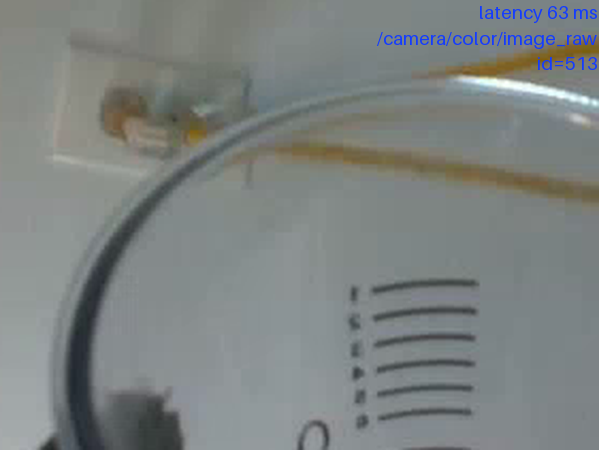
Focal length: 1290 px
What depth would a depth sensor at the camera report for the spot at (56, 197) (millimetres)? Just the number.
822
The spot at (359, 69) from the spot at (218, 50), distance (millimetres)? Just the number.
93
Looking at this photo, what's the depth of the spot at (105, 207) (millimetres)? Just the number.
830
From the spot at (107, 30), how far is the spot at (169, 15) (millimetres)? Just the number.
39
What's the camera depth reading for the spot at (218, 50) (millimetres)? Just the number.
821
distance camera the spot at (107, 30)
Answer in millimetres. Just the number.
807
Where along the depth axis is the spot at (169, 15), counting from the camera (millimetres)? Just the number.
810
